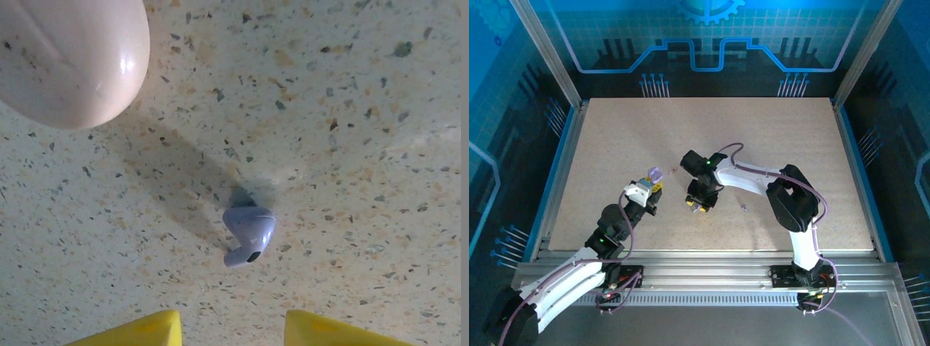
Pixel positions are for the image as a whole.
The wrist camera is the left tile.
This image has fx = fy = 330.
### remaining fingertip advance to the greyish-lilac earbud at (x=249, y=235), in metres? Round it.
About 0.02 m.

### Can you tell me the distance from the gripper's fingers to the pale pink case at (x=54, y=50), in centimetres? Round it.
About 8 cm.

